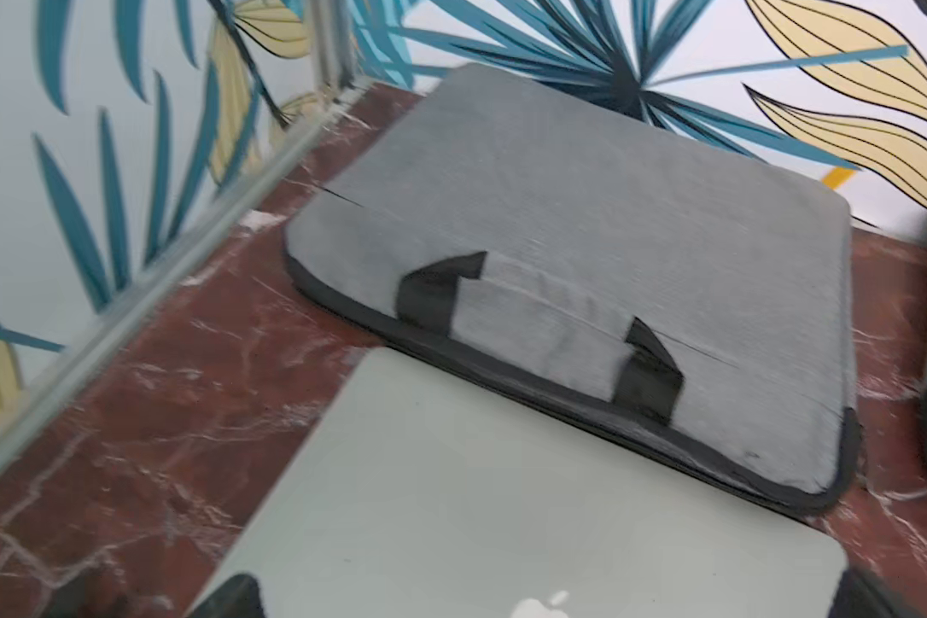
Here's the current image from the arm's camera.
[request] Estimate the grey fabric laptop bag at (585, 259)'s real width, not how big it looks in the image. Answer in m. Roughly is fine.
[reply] 0.39 m
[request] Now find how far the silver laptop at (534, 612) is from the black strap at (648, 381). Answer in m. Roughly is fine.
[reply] 0.13 m
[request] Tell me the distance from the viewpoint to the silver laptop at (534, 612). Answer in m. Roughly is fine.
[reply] 0.28 m
